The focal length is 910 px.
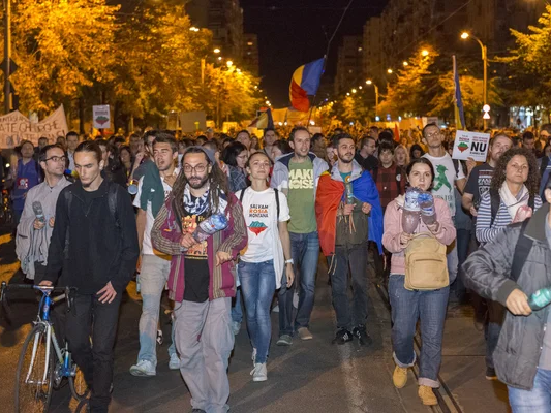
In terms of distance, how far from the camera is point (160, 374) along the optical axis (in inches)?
319

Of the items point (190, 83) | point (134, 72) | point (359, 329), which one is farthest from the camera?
point (190, 83)

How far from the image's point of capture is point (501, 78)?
7291cm

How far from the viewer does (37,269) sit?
776 cm

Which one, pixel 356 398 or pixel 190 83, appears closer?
pixel 356 398

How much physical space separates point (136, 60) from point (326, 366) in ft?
84.9

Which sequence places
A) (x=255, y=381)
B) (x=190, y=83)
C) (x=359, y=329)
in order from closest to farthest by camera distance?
(x=255, y=381), (x=359, y=329), (x=190, y=83)

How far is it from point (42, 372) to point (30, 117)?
121 ft

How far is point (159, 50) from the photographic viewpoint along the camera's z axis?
33854 mm

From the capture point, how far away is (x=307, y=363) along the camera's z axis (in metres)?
8.44

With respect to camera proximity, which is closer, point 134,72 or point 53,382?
point 53,382

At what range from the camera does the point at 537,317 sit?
4319mm

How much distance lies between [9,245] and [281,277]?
10676 mm

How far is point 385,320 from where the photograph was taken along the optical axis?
1045cm

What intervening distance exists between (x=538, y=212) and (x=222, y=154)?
759 centimetres

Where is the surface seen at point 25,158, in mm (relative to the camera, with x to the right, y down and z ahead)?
(-4095, -787, 14932)

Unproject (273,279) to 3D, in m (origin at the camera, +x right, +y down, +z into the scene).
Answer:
(-0.02, 0.64, 7.97)

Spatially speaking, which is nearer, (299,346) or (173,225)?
(173,225)

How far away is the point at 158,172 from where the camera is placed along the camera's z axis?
26.8 ft

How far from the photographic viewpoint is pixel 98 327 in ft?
21.5

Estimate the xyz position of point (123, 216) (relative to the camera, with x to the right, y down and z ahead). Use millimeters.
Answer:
(-1093, 71, 6565)

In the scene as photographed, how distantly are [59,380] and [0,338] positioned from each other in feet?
9.83

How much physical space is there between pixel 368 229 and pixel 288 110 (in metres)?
22.9
